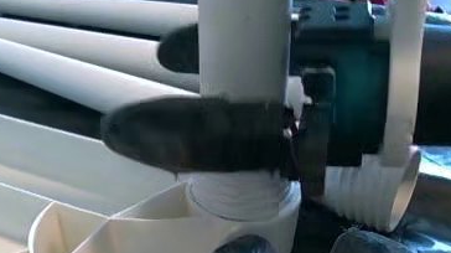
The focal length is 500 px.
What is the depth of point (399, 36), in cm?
17.2
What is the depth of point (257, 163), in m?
0.189
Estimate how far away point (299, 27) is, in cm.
18.9
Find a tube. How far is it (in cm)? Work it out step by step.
Position in the image: (94, 87)
Opposite edges: (67, 98), (78, 61)
Size in pixels = sqrt((78 - 67)^2 + (98 - 61)^2) = 39 px
True size ≈ 2.7 cm
Distance = focal length * true size / size in pixels = 500 * 2.7 / 39 = 34.6 cm
